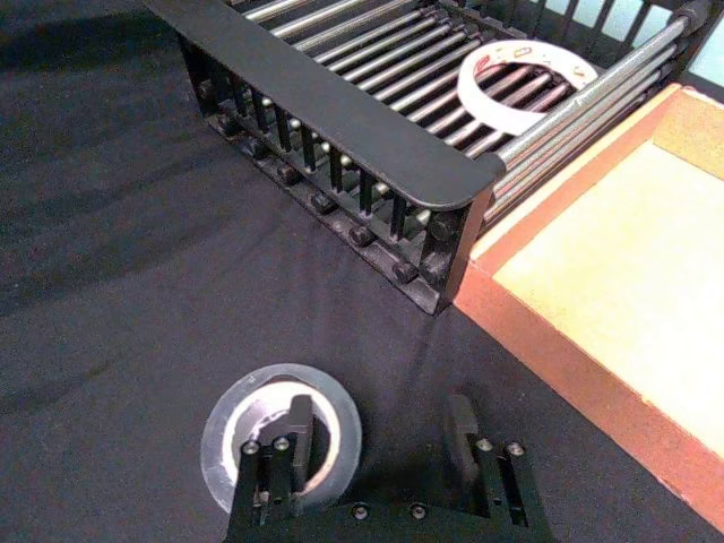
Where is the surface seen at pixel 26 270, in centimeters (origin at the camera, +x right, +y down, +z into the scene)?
(-18.0, -0.4, 23.5)

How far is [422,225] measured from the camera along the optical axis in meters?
0.242

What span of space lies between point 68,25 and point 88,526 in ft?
1.342

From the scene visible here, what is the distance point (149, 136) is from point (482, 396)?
0.266 metres

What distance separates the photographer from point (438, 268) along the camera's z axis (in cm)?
19.9

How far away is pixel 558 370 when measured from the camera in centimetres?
19.0

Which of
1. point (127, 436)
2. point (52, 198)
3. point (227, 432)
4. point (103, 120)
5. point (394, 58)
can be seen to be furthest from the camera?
point (394, 58)

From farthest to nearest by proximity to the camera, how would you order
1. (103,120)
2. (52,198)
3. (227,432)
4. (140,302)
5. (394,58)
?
(394,58), (103,120), (52,198), (140,302), (227,432)

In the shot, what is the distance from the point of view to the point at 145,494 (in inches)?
6.85

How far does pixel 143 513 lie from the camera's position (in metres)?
0.170

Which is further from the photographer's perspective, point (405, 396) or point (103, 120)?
point (103, 120)

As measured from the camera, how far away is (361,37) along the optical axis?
1.146 ft

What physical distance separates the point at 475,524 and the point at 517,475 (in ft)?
0.120

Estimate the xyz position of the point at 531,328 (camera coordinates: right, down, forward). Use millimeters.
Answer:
(71, 22, 190)

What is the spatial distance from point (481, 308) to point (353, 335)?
6.2 cm

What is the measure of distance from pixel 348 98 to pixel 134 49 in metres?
0.283

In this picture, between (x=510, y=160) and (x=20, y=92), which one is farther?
(x=20, y=92)

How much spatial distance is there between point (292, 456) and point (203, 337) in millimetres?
87

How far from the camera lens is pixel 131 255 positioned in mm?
241

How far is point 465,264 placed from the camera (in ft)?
0.648

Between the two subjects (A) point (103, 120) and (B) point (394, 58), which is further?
(B) point (394, 58)

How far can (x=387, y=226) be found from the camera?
0.737 ft

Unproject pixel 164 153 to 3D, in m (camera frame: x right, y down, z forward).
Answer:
(-0.130, -0.081, 0.288)
